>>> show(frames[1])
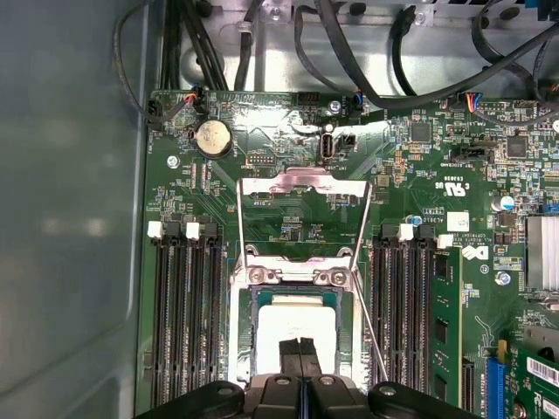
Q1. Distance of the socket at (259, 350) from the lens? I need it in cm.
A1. Around 19.0 cm.

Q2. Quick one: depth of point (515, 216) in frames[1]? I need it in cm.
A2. Around 20.3 cm.

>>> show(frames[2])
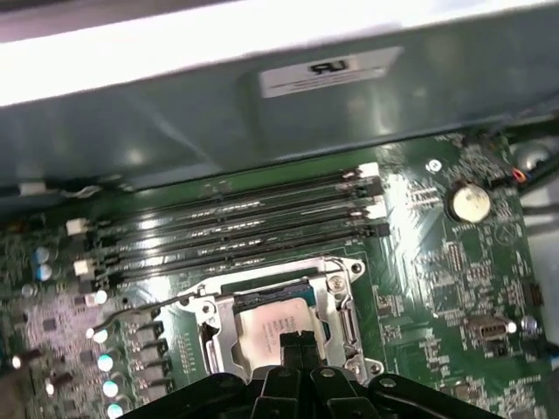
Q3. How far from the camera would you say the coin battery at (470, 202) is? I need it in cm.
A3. Around 18.2 cm.

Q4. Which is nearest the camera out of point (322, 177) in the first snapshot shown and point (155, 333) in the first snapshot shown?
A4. Point (322, 177) in the first snapshot shown.

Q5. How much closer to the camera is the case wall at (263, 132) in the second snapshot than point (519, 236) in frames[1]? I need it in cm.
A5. 8.1 cm.

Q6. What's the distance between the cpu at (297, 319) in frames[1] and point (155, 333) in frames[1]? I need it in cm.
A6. Around 8.0 cm.

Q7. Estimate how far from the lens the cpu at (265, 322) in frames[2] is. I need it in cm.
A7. Around 17.8 cm.

